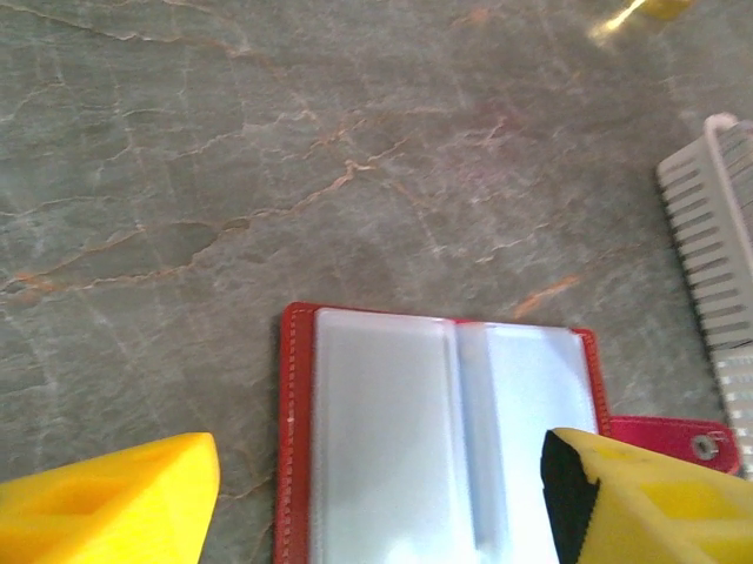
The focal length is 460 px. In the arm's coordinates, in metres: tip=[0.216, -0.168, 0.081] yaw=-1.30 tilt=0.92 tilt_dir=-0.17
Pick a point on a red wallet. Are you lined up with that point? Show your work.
Red wallet: at (435, 436)
Going straight down, the gripper lands at: (283, 453)
Offset right in the image ≈ 0.055 m
Offset up in the image ≈ 0.004 m
Image right, in the arm's axes = (cos(yaw), sin(yaw)) = (cos(-1.30), sin(-1.30)) = (0.267, -0.964)
Image up, in the arm's axes = (-sin(yaw), cos(yaw)) = (0.964, 0.267)
Move = offset right × image right + offset up × image up = 0.055 × (0.267, -0.964) + 0.004 × (0.964, 0.267) = (0.019, -0.052) m
Target = tip + move = (0.216, -0.168) + (0.019, -0.052) = (0.235, -0.220) m
Distance to move = √(0.019² + (-0.052)²) = 0.055 m
Lined up (within 0.02 m)? 0.055 ≥ 0.02, so no
